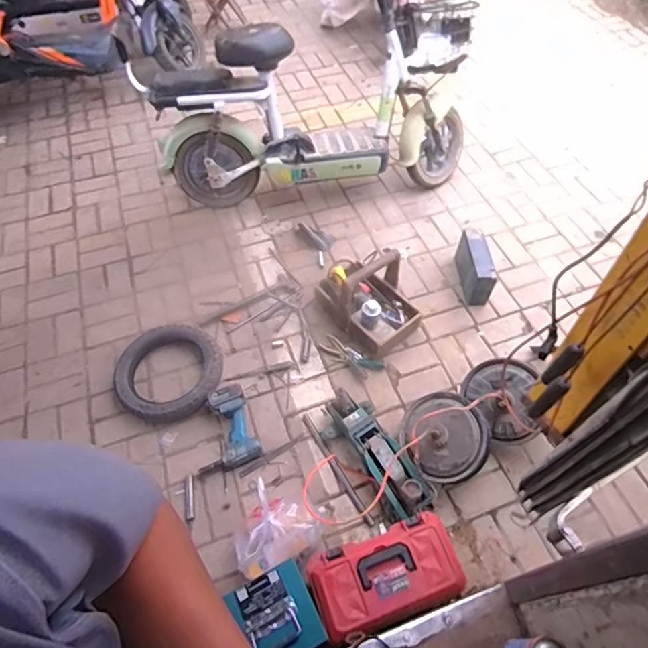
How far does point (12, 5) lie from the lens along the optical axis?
207.5 centimetres

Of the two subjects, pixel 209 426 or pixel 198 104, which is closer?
pixel 209 426

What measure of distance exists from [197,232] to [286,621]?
4.919 feet

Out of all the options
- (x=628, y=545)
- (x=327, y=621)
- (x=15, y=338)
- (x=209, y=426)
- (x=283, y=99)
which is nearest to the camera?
(x=628, y=545)

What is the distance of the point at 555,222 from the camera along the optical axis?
6.784ft

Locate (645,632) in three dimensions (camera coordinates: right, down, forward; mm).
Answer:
(419, 401, 607)

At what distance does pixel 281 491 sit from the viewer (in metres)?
1.377

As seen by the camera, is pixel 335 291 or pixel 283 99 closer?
pixel 335 291

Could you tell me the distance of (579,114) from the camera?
2.405 meters

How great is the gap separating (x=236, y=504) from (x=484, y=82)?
241.1 centimetres

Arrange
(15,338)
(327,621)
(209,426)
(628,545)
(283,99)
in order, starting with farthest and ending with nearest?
1. (283,99)
2. (15,338)
3. (209,426)
4. (327,621)
5. (628,545)

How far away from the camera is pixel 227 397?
1483 millimetres

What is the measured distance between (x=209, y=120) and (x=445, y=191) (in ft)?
3.416

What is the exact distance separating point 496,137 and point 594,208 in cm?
60.0

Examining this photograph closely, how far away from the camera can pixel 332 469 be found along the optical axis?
4.633 feet

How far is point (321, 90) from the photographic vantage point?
2514 millimetres

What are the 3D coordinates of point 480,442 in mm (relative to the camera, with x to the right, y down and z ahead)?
(440, 333, 1310)

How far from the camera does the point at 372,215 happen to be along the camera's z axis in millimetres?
2041

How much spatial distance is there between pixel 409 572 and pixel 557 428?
488 millimetres

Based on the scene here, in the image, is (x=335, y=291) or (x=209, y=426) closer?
(x=209, y=426)

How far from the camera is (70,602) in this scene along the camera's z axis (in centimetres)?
29.3

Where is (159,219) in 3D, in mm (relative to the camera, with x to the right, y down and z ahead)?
(-707, -452, 2018)

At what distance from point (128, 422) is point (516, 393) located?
120.7 cm
